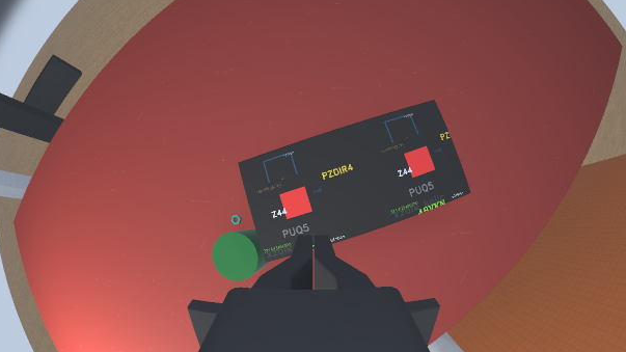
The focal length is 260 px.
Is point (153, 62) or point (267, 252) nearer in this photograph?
point (267, 252)

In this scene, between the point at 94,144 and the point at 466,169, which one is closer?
the point at 466,169

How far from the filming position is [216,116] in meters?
0.287

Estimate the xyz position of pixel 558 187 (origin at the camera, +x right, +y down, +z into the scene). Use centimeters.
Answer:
(32.4, 1.6, 22.7)

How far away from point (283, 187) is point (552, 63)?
0.446 meters

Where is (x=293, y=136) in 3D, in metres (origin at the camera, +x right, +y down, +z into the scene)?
(-0.021, -0.042, 0.272)

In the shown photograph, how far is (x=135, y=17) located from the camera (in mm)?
1607

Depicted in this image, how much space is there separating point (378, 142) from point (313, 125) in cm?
9.4

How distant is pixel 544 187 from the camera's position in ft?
0.755

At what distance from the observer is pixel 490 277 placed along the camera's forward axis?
226 mm

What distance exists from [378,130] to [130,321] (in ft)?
1.342

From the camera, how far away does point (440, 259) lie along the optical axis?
0.778 ft

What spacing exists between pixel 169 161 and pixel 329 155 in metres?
0.210

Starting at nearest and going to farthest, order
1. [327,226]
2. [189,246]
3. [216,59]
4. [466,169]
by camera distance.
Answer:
1. [327,226]
2. [466,169]
3. [189,246]
4. [216,59]

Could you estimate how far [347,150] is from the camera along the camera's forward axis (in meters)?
0.201

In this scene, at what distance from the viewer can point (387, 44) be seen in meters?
0.277

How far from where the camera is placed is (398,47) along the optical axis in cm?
27.5
